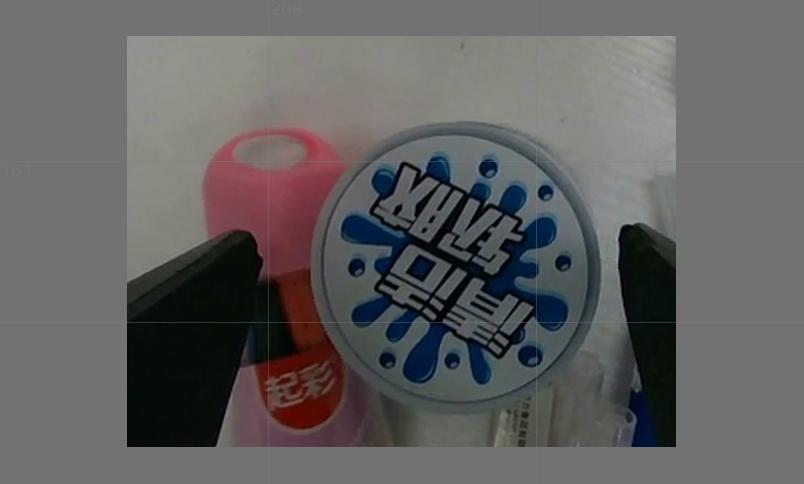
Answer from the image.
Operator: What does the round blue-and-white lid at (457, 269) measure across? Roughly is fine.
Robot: ~6 centimetres
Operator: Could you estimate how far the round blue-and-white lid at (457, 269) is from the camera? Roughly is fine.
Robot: ~14 centimetres
